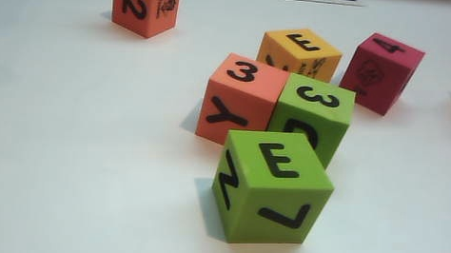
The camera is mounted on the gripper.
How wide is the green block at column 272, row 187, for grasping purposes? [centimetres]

7.7

